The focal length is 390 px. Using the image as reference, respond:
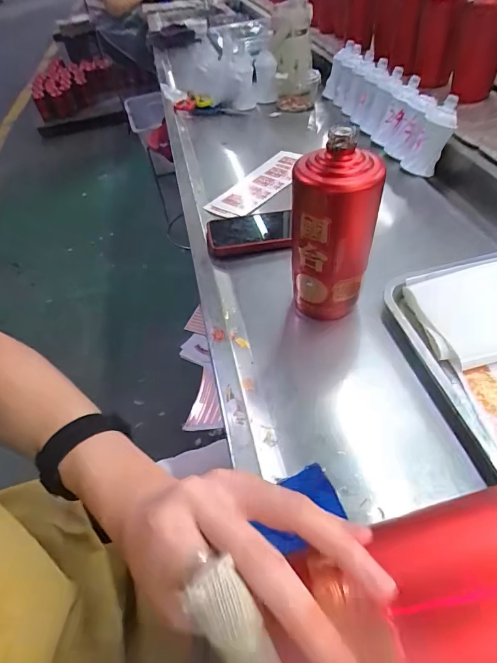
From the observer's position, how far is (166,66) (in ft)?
4.192

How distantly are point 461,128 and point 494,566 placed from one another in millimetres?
738

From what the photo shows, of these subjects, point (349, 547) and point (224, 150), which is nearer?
point (349, 547)

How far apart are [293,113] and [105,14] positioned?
1597 millimetres

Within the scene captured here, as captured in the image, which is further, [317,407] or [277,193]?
[277,193]

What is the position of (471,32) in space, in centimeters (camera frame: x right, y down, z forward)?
(43.7, -58.7, 76.7)

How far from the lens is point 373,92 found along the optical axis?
2.856 feet

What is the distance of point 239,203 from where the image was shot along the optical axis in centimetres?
66.1

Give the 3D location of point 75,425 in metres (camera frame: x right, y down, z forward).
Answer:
(-0.131, 0.072, 0.298)

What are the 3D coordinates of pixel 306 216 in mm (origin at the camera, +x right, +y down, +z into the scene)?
(54, -108, 367)

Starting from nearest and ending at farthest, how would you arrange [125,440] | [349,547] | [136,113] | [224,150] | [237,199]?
1. [349,547]
2. [125,440]
3. [237,199]
4. [224,150]
5. [136,113]

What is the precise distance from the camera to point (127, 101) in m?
2.347

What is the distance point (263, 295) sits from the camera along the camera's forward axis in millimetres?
501

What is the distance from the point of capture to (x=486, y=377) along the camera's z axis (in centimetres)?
38.9

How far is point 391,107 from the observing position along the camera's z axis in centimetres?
77.2

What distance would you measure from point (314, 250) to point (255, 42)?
42.34 inches

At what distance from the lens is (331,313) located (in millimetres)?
459

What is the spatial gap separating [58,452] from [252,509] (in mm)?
168

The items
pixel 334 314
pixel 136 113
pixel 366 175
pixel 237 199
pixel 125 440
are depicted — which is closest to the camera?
pixel 125 440

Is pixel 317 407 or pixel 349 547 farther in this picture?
pixel 317 407

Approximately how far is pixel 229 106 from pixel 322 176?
0.754 metres

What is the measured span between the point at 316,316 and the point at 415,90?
0.621 metres

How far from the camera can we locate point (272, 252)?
549mm
